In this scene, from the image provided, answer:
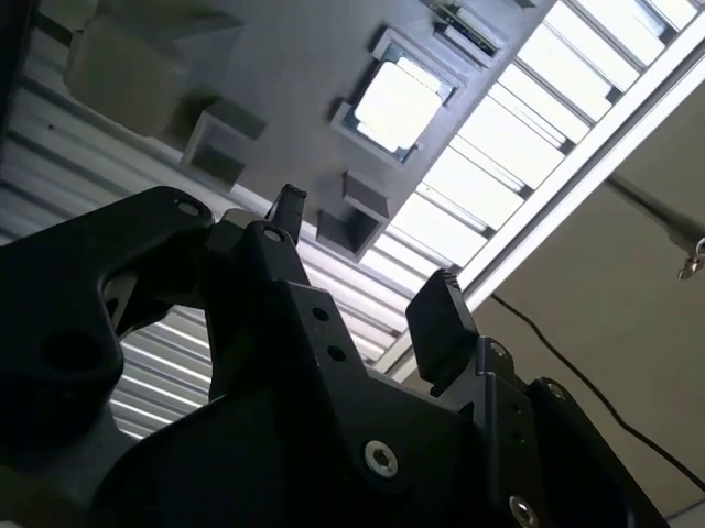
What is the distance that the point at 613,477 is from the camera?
85 millimetres

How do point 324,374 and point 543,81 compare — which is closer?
point 324,374

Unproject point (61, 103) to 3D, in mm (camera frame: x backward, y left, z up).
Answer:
(-277, 186, 103)

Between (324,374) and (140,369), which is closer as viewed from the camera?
(324,374)

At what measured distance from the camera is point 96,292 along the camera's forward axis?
70 millimetres

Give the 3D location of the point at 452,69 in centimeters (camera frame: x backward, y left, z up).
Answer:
(-26.2, -6.1, 11.7)

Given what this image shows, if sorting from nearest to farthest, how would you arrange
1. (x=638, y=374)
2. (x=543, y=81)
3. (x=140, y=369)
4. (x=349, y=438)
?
(x=349, y=438) < (x=543, y=81) < (x=140, y=369) < (x=638, y=374)

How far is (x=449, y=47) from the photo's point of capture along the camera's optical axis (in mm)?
256

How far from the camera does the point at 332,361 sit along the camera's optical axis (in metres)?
0.075

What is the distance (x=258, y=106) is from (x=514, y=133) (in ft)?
0.558

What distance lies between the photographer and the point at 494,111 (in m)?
0.284

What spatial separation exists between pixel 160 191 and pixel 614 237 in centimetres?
73.8

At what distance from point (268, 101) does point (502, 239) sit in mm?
198

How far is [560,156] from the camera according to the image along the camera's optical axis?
0.987 ft

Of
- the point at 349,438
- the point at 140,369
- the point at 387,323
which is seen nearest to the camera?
the point at 349,438

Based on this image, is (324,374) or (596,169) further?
(596,169)

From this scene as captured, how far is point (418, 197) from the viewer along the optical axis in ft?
1.035

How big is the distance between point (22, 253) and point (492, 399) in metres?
0.090

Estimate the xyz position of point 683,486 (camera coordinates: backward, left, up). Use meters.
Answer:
(-1.863, -1.431, -0.965)

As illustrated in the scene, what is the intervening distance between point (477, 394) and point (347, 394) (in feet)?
0.130

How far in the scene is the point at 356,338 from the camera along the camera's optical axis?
383 millimetres

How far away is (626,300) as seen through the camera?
0.798 metres
